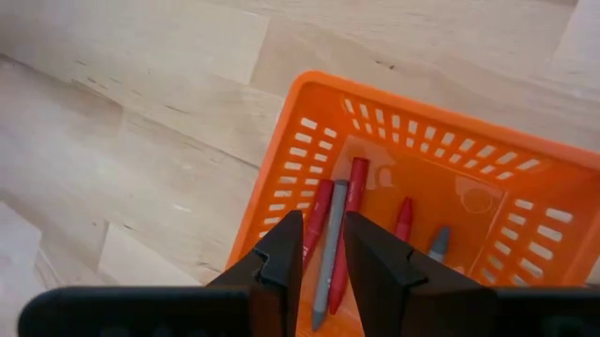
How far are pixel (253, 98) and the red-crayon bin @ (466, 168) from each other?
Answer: about 5 inches
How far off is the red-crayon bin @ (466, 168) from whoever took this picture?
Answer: about 6 inches
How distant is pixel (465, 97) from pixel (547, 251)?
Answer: about 3 inches
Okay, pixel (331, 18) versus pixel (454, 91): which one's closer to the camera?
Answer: pixel (454, 91)
